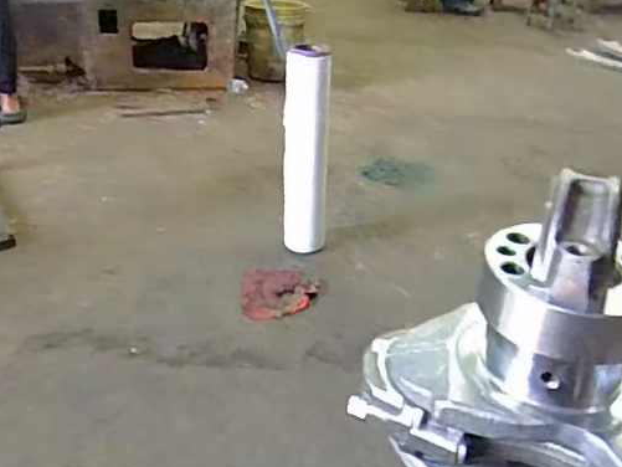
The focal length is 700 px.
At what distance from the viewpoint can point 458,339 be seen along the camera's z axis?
14.38 inches

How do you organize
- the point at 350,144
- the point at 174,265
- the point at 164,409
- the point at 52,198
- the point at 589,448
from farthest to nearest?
the point at 350,144
the point at 52,198
the point at 174,265
the point at 164,409
the point at 589,448

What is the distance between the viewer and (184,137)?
266.1 centimetres

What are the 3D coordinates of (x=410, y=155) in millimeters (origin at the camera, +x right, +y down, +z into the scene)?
(318, -250, 2256)

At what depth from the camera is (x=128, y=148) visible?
259.9 centimetres

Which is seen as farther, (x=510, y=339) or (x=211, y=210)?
(x=211, y=210)

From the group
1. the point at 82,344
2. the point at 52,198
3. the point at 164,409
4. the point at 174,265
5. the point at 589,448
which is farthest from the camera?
the point at 52,198

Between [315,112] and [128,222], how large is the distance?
64.6cm

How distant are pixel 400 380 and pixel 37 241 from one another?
161.4 cm

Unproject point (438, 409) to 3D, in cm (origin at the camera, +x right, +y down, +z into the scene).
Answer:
(5.9, 8.2, 33.2)

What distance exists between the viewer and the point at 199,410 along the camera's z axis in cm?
129.4

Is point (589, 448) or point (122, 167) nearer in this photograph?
point (589, 448)

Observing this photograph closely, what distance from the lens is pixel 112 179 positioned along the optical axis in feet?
7.707

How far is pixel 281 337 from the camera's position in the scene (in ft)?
4.884

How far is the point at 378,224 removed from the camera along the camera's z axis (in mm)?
1964

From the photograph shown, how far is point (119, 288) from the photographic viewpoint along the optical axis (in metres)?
1.680

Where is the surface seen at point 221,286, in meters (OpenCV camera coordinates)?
(-0.220, 0.129, 1.703)

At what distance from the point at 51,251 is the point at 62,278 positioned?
12.0 centimetres

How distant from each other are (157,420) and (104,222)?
30.47 inches

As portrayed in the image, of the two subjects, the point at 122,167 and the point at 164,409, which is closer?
the point at 164,409

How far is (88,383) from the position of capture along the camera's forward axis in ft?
4.459

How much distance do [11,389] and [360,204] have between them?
1.108 m

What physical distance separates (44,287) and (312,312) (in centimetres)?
65.2
